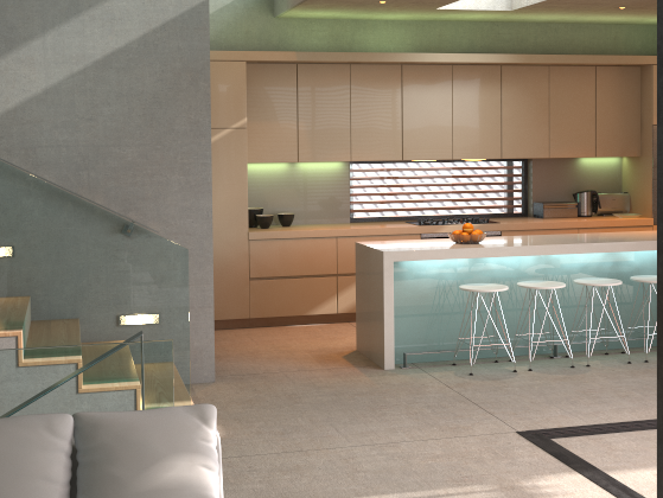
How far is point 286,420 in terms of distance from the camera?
663cm

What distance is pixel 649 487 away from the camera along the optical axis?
5.34m

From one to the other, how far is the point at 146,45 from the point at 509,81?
4394 mm

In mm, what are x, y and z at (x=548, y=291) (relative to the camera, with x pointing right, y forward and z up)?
(1680, 8127, -323)

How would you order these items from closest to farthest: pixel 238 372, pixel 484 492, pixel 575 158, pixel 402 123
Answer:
pixel 484 492 < pixel 238 372 < pixel 402 123 < pixel 575 158

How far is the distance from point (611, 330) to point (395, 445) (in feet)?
10.6

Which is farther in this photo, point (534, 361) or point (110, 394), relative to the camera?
point (534, 361)

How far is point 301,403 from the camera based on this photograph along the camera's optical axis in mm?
7037

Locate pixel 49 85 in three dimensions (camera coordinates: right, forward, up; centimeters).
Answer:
(-195, 720, 113)

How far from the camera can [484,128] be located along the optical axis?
10.4 meters

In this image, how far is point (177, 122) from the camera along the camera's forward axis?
7.44 m

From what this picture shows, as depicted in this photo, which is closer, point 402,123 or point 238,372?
point 238,372

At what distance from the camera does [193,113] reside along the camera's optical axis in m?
7.46

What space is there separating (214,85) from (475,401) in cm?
406

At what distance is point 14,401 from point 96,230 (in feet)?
7.22

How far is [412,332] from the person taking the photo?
8.21 m

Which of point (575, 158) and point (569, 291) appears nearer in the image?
point (569, 291)

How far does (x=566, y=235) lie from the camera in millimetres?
9017

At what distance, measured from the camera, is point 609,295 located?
817 centimetres

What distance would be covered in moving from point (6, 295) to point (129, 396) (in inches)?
86.6

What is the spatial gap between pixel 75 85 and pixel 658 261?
441cm

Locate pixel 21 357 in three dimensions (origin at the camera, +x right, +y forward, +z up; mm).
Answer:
(-1160, 3983, -404)

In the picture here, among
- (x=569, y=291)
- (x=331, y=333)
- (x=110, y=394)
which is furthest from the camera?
(x=331, y=333)
